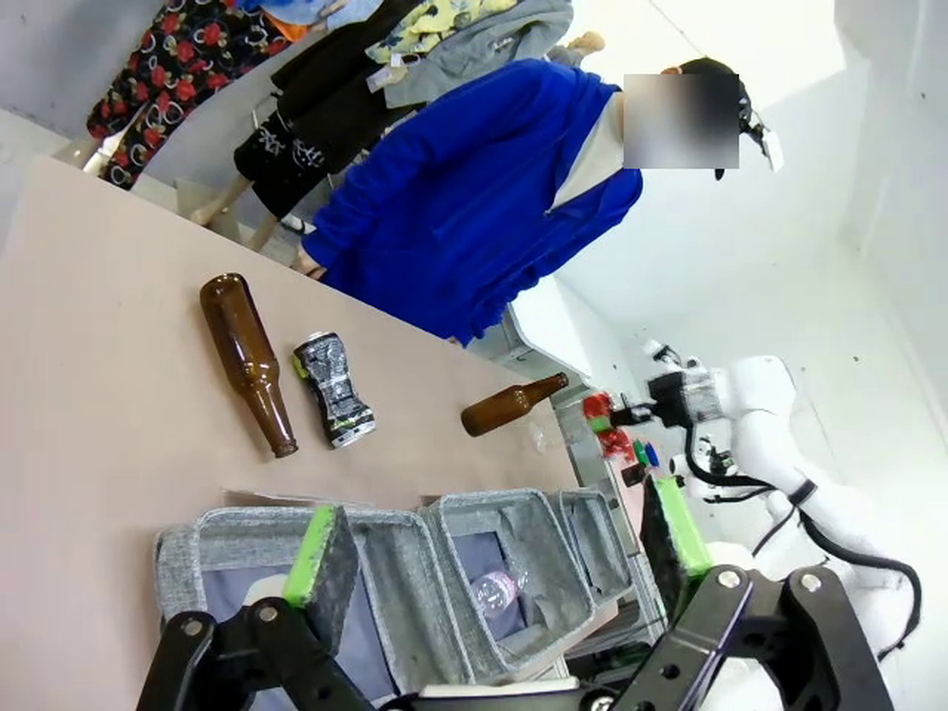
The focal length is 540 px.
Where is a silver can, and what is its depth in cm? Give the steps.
Pixel: (335, 390)
Opposite edges: (311, 337), (356, 441)
Apparent span = √((356 − 311)² + (441 − 337)²) = 113 px
Physical span ≈ 12.7 cm
Depth = focal length × physical span / apparent span = 540 × 12.7 / 113 = 60.7 cm
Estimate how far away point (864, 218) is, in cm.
248.0
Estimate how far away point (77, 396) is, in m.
0.35
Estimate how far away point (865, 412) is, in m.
2.53
